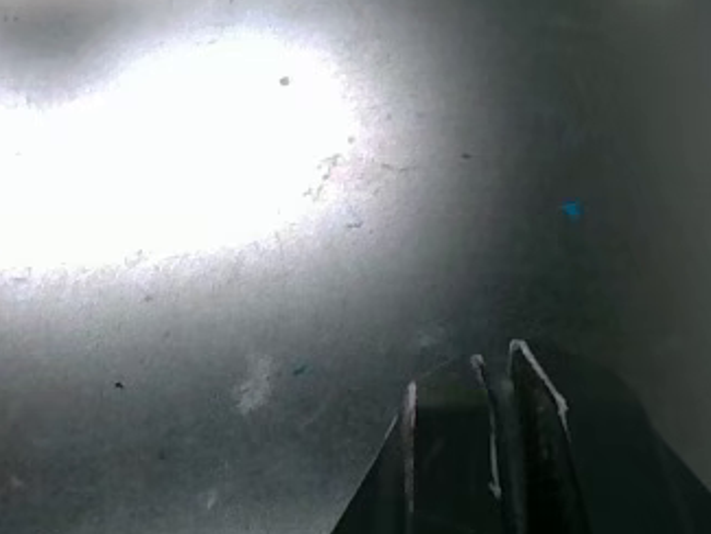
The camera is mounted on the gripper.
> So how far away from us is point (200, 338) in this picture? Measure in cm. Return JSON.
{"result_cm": 11.0}
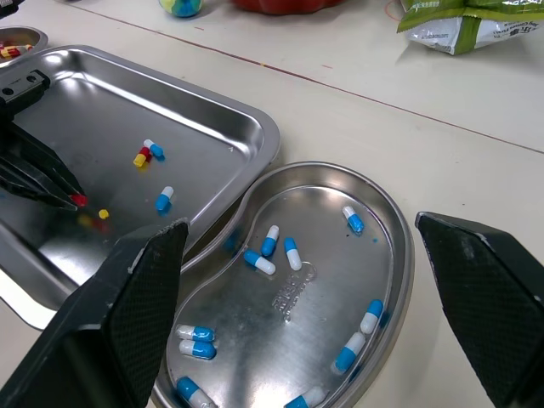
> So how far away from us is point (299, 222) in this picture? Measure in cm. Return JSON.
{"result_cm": 22.6}
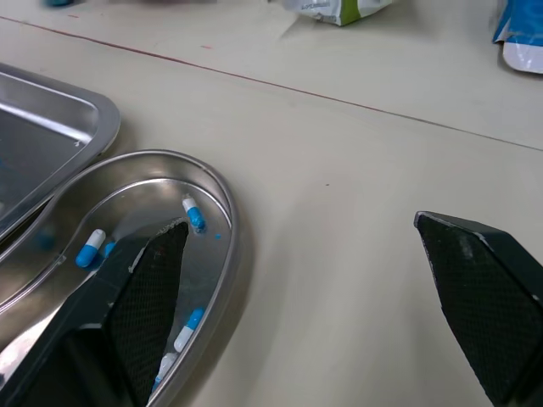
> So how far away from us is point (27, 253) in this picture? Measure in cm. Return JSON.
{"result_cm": 16.7}
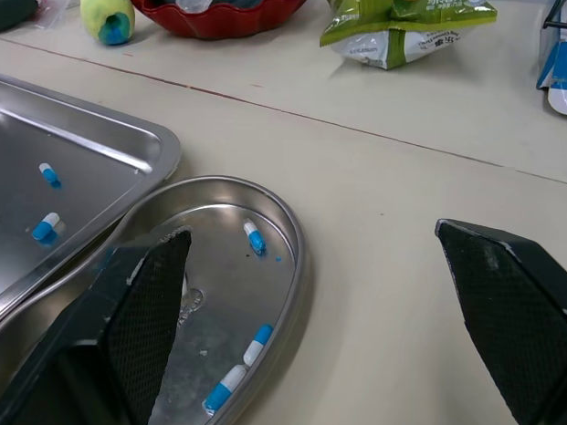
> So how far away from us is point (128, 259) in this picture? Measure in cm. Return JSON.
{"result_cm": 7.2}
